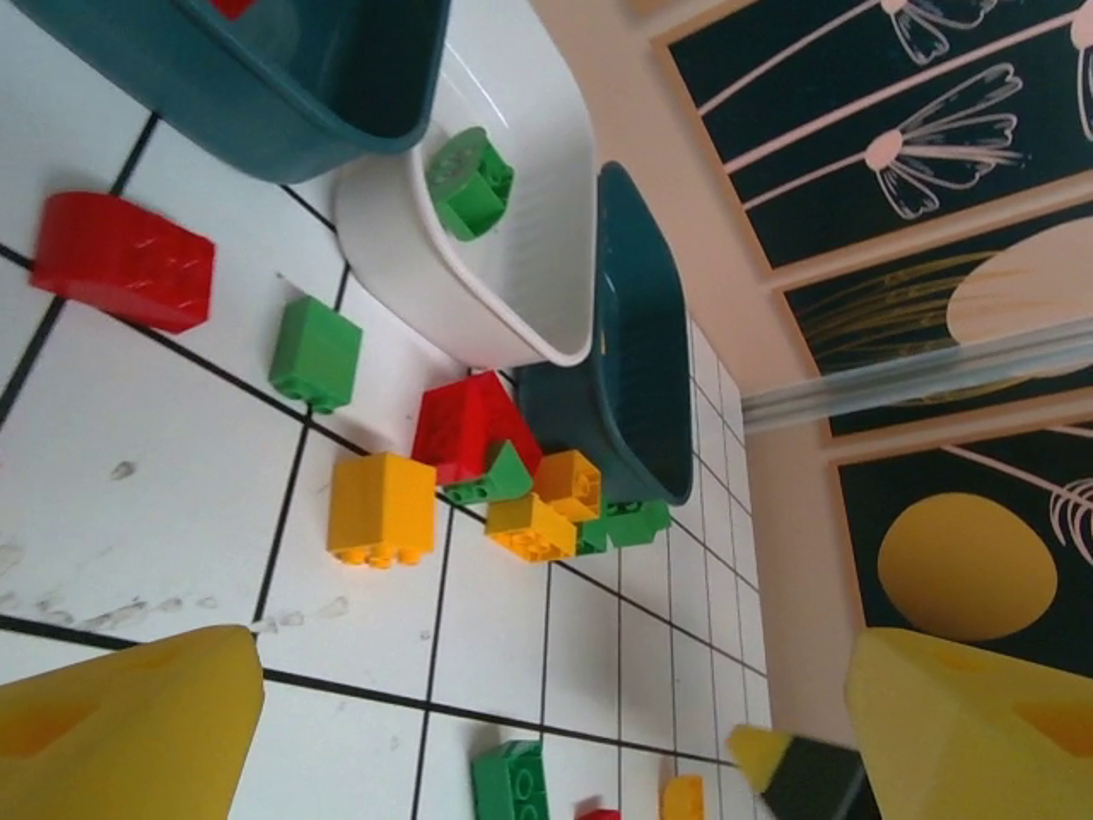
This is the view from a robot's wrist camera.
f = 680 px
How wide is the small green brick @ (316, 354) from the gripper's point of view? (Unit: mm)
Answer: Looks like 33 mm.
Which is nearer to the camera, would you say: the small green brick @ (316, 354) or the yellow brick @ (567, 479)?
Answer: The small green brick.
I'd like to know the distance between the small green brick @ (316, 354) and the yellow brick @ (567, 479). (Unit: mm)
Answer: About 169 mm, straight-line.
